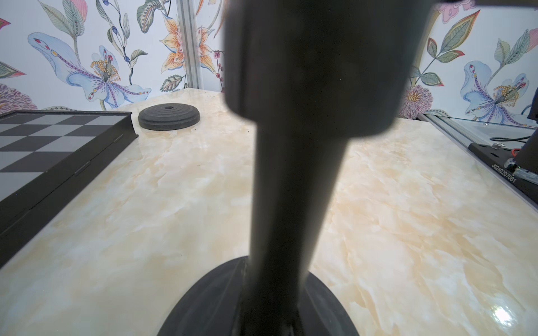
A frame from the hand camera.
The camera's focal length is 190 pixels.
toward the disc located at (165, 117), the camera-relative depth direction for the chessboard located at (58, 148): farther
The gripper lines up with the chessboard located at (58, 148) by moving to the left.
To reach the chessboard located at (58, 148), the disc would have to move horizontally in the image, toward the left.
